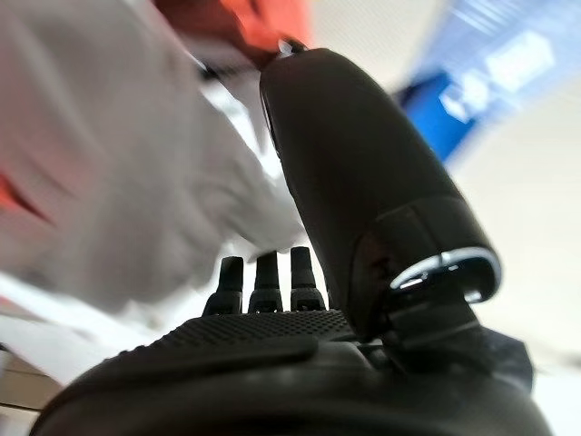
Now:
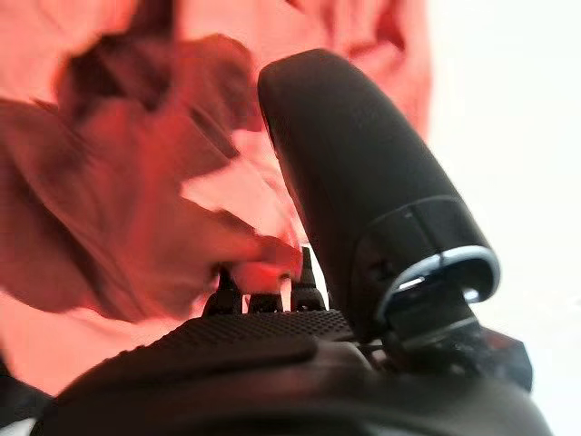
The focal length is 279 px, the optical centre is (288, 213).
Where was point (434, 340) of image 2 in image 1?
on the gripper
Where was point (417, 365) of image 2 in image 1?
on the gripper
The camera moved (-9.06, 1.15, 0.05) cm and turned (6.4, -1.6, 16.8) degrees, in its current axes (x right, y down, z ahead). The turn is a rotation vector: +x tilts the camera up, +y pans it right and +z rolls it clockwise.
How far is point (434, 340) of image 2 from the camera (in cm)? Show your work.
Match in image 1: it moves with the camera, so can't triangulate
Estimated depth: about 5.0 cm
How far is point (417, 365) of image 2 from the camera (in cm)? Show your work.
Match in image 1: it moves with the camera, so can't triangulate
Estimated depth: about 5.0 cm
